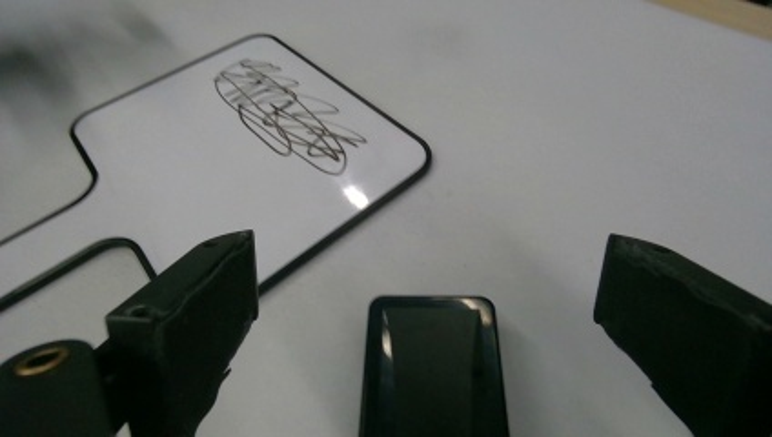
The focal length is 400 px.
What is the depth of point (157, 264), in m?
0.198
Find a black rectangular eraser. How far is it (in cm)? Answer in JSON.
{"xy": [432, 365], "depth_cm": 13.5}
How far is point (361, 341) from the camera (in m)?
0.170
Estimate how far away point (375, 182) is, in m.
0.217
